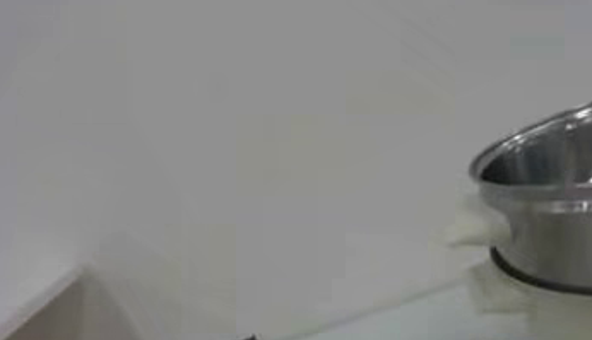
I'd like the distance from the camera to the spot at column 404, row 339. Answer in cm. 67.2 cm
Roughly how far is the spot at column 509, row 60 from the spot at column 177, row 28 in the actual scene (cm)? 42.2 cm
How far into the scene is the spot at column 392, row 106, counting from the camera (cm)? 73.1 cm
How far back from the lens is the spot at column 96, row 120 (cm)? 76.0 cm
Judge whether the spot at column 455, row 140 lies more than 98 cm away from the camera. No
the depth at the spot at column 177, row 28 (cm)? 73.3 cm
Report the point-to-point distance between the spot at column 455, row 140 and the spot at column 392, row 106. Answer in cm. 9.6 cm
